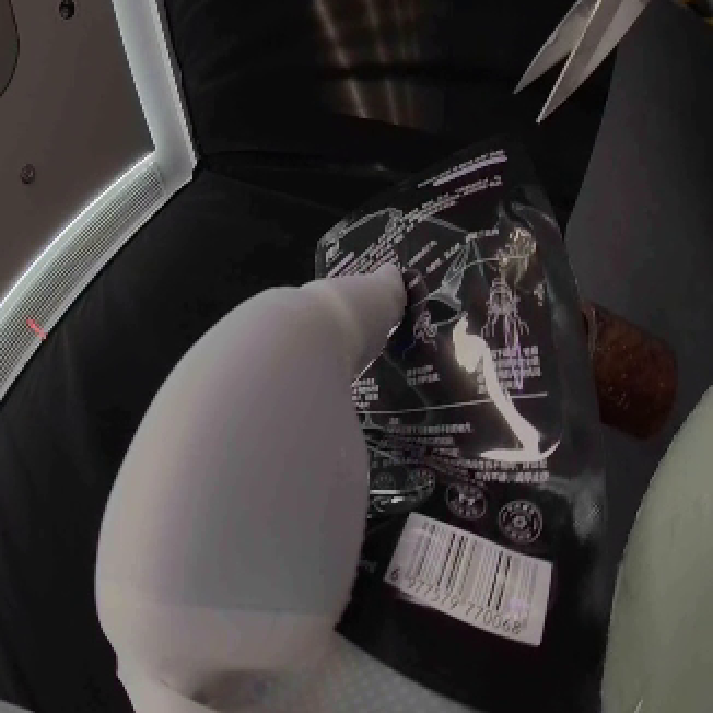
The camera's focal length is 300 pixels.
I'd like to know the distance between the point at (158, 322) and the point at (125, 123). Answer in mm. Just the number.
796
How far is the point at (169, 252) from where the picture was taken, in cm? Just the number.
102.2
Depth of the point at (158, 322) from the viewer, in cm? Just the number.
84.4
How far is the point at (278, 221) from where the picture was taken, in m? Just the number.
1.034
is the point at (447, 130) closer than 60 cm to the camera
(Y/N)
N
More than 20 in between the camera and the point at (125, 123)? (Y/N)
Y
